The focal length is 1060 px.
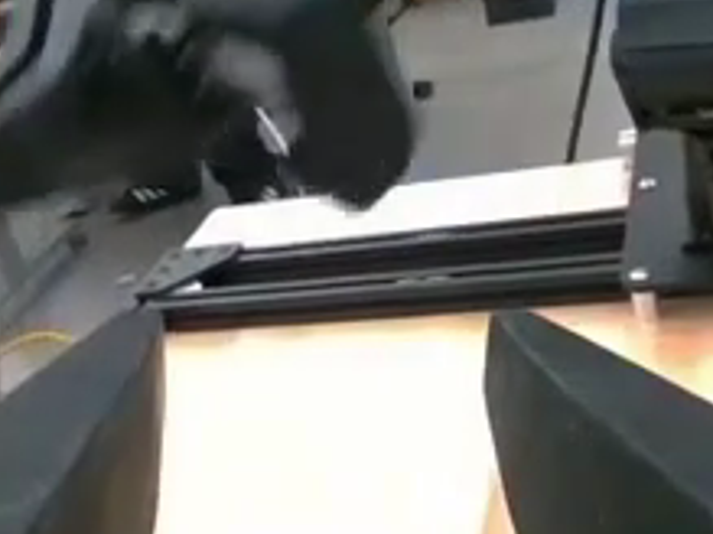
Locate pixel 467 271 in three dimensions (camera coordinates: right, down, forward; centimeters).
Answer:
(6.2, 0.2, 63.1)

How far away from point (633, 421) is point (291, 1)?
15.6 centimetres

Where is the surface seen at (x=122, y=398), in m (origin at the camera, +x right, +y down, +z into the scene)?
(-0.019, 0.010, 0.084)

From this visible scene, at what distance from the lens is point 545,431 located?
9.3 cm

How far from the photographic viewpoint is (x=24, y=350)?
2624 millimetres

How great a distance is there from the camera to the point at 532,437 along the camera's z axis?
0.315 ft

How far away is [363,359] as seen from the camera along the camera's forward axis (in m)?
0.61

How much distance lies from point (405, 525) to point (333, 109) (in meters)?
0.29

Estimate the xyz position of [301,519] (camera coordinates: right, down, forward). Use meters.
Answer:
(-0.028, 0.116, 0.500)

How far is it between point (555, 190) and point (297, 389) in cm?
23.2

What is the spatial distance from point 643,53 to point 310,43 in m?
0.33

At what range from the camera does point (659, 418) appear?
0.08 m

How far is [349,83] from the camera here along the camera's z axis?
22.8cm

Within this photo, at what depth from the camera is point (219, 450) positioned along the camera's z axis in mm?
562

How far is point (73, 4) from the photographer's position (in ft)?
0.83

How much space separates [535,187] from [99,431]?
2.186 feet

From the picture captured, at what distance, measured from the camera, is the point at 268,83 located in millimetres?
227
